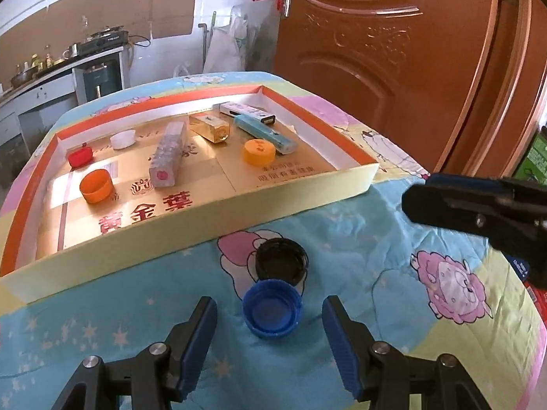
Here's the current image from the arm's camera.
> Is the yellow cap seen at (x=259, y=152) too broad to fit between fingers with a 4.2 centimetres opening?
nope
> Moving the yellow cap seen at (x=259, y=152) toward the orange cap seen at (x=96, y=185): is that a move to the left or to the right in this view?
left
